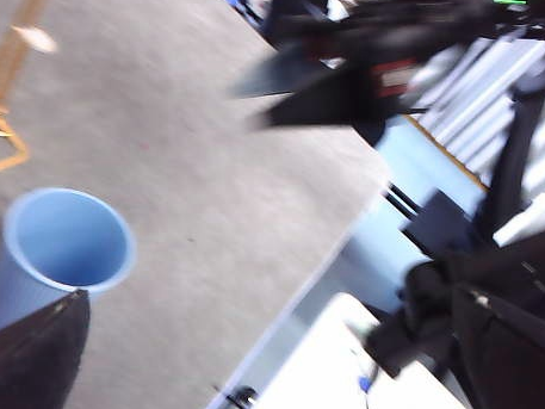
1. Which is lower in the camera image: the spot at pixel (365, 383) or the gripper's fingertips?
The spot at pixel (365, 383).
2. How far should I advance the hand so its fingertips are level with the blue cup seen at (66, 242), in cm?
26.0 cm.
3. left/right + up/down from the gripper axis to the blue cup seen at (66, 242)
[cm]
Left 15.7 cm / down 10.7 cm.
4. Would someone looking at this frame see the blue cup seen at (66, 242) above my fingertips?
Yes.
